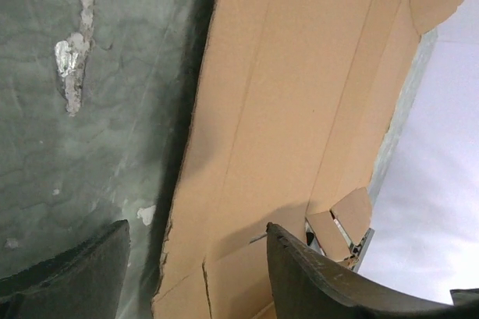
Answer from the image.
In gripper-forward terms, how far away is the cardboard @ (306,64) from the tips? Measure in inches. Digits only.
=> 5.8
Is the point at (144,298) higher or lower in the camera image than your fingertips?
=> lower
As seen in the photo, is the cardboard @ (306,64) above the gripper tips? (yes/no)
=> yes
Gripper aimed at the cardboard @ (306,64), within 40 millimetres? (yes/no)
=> no
